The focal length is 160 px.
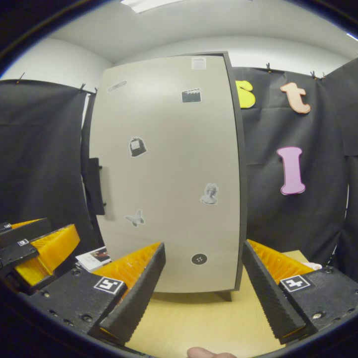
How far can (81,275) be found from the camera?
0.073 m

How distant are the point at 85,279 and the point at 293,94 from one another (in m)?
1.384

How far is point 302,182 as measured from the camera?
0.775m

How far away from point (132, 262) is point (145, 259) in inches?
0.52

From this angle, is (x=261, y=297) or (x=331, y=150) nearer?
(x=261, y=297)

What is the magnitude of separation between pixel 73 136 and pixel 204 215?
110.0 centimetres

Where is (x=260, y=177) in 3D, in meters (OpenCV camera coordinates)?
(0.490, -0.011, 0.875)

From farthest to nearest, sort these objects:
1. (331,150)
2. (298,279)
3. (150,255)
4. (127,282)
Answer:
(331,150) → (150,255) → (127,282) → (298,279)

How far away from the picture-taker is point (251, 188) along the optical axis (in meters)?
0.889

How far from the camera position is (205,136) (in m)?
0.262

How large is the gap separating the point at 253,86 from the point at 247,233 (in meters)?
1.175

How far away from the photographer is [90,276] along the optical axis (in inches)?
2.93

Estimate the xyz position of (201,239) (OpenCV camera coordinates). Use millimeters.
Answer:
(39, 126, 271)

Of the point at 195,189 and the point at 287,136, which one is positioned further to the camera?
the point at 287,136

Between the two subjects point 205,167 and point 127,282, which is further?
point 205,167

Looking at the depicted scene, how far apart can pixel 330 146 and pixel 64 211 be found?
179.2 cm

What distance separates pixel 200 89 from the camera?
256mm

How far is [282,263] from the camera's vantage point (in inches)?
3.42

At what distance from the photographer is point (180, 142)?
266 mm

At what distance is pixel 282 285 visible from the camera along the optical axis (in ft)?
0.191

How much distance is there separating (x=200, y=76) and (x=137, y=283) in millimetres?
359

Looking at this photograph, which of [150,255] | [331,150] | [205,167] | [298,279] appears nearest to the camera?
[298,279]

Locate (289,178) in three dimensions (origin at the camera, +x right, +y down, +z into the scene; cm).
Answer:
(67.4, -0.6, 80.8)
